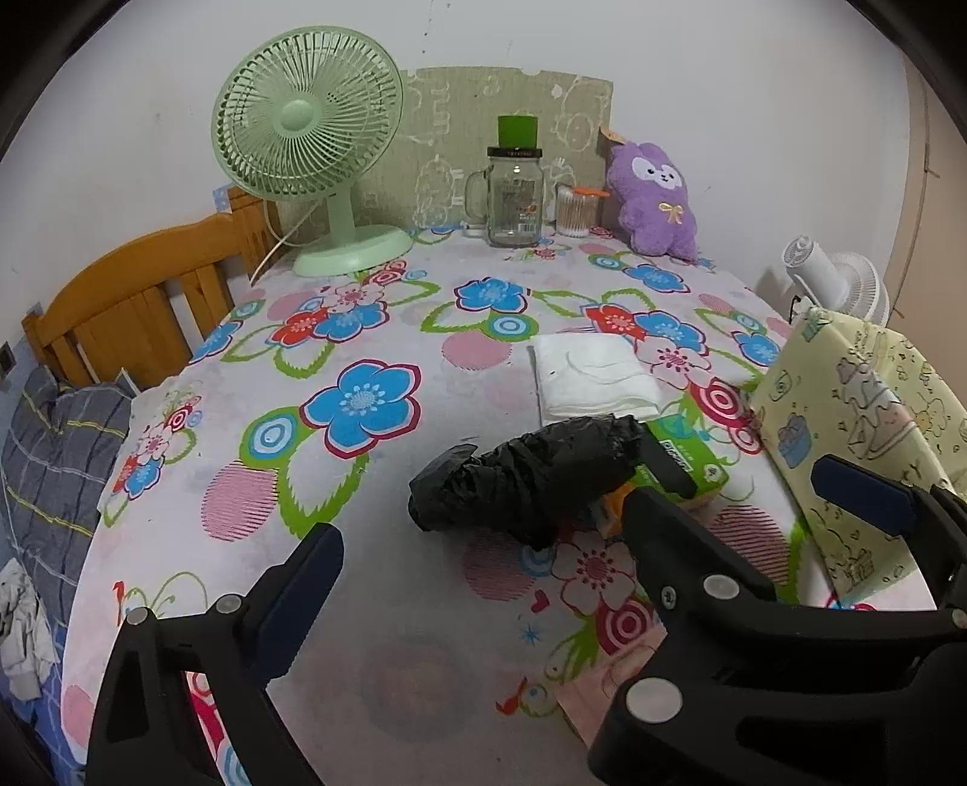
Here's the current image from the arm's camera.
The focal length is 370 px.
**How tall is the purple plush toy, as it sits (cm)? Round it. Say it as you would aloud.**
Fifteen centimetres

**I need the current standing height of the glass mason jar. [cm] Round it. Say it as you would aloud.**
Thirteen centimetres

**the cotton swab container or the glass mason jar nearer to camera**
The glass mason jar

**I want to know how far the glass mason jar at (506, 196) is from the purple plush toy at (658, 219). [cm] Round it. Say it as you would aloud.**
Twenty-two centimetres

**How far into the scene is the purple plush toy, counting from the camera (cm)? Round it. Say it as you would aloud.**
Forty-four centimetres

